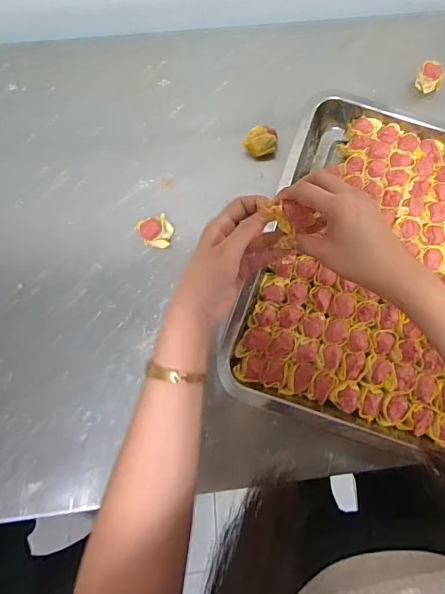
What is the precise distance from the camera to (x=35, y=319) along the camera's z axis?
559 millimetres

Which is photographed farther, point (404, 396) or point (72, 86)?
point (72, 86)

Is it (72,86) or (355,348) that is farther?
(72,86)

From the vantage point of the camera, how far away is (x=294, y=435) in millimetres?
510

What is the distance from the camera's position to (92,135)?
565 millimetres

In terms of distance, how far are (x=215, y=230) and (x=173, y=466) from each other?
0.616ft

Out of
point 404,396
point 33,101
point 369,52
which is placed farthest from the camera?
point 33,101

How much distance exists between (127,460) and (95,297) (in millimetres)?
244

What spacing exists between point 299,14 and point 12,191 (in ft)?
1.551

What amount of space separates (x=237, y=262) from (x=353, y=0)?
0.469 m

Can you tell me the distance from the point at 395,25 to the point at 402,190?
0.296 metres

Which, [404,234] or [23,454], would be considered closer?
[404,234]

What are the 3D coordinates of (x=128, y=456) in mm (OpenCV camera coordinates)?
(-65, 112, 356)

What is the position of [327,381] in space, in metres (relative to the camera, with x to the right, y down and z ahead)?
(0.121, 0.090, 0.473)

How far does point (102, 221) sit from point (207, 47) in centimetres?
28.8

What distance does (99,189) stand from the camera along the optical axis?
557mm

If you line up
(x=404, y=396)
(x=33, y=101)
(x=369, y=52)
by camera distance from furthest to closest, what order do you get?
1. (x=33, y=101)
2. (x=369, y=52)
3. (x=404, y=396)

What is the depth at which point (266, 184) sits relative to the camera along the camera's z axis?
0.528 meters

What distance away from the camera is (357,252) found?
0.318m

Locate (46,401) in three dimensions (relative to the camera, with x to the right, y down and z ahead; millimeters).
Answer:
(-196, 109, 555)

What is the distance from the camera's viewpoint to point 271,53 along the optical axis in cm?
53.5

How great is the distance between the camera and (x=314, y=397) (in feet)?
1.561

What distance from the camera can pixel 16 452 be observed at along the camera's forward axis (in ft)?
1.819
